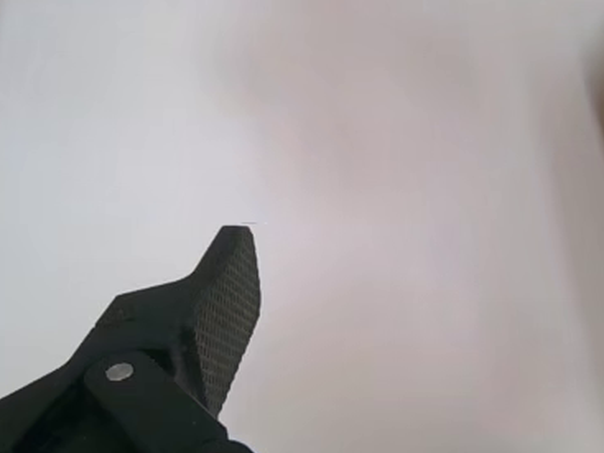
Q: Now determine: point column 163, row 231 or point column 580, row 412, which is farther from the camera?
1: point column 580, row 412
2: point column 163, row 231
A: 2
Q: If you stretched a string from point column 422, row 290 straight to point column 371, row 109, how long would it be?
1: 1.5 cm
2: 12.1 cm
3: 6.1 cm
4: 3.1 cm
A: 2
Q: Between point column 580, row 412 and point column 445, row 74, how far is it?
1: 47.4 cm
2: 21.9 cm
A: 2
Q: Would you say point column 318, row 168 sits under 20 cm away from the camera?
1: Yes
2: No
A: 2
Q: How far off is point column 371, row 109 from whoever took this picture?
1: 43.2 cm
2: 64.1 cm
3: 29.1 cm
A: 1
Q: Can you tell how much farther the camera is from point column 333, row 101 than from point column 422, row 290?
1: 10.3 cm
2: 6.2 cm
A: 2
